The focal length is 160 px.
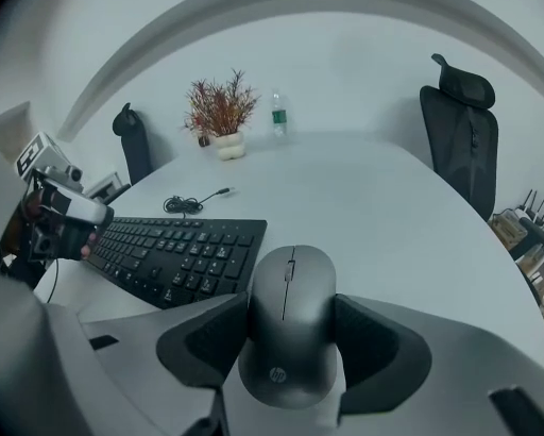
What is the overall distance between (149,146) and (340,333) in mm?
1403

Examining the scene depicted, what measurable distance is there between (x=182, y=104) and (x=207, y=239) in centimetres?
97.0

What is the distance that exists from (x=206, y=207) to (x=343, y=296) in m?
0.268

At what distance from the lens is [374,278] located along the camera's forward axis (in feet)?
0.423

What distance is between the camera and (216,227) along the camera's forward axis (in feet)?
0.677

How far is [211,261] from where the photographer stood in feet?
0.547

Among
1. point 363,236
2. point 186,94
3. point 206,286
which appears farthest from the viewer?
point 186,94

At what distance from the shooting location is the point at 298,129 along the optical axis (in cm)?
72.5

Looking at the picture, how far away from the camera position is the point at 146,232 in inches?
8.99

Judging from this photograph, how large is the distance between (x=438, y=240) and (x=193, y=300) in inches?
11.06

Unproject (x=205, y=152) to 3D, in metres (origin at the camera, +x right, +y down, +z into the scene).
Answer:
(-0.313, -0.302, 0.705)

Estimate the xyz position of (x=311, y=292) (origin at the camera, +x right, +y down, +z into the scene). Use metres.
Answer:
(0.023, 0.045, 0.089)

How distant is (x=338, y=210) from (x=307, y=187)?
0.085 metres

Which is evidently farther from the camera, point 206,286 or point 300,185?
point 300,185

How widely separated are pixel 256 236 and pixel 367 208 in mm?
162

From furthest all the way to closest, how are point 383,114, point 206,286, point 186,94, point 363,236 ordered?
point 186,94, point 383,114, point 363,236, point 206,286

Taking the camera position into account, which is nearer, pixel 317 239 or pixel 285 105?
pixel 317 239

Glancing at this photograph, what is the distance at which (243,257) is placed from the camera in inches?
6.32

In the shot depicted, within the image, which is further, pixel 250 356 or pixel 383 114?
pixel 383 114

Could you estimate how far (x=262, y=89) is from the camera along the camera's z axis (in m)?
0.644

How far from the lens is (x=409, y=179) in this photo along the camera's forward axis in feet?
0.847

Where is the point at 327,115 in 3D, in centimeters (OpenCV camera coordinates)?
(25.0, -48.3, 64.9)

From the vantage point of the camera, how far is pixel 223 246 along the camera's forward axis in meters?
0.178
